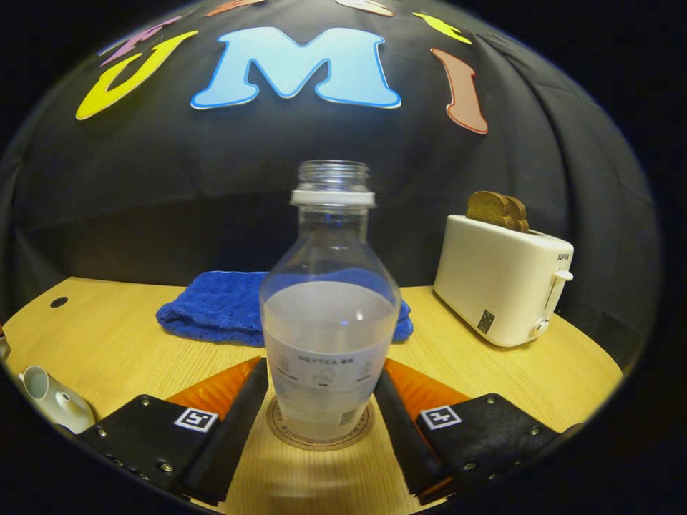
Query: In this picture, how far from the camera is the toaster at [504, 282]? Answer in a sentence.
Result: It's roughly 224 millimetres from the lens.
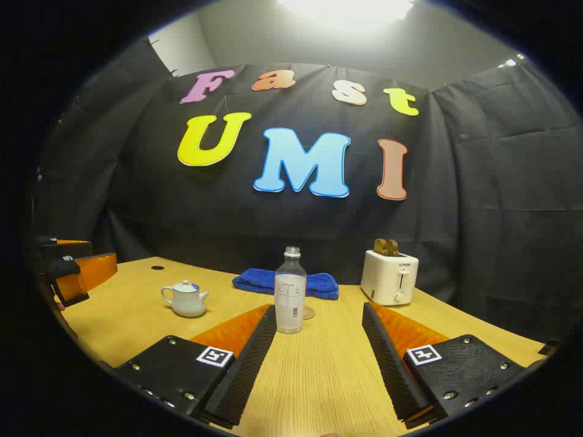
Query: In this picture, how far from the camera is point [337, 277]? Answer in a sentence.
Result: It's roughly 689 millimetres from the lens.
